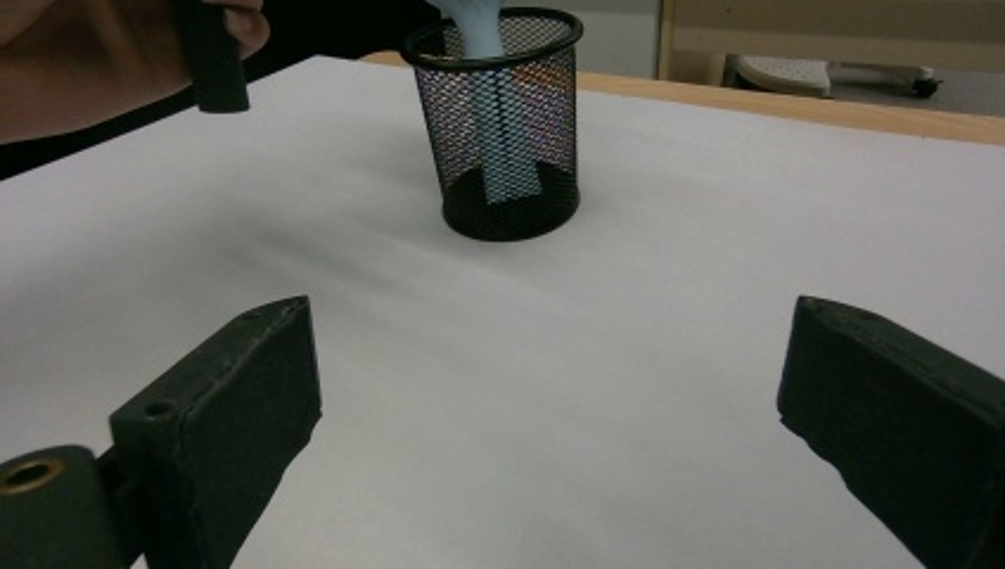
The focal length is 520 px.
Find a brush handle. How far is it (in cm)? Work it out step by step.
Pixel: (214, 65)
Opposite edges: (188, 61), (236, 48)
Size in pixels = √((236 - 188)² + (61 - 48)²) = 50 px
True size ≈ 2.3 cm
Depth = focal length × true size / size in pixels = 520 × 2.3 / 50 = 23.9 cm
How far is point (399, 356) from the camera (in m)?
0.227
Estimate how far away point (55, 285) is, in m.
0.301
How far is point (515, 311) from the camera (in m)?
0.240
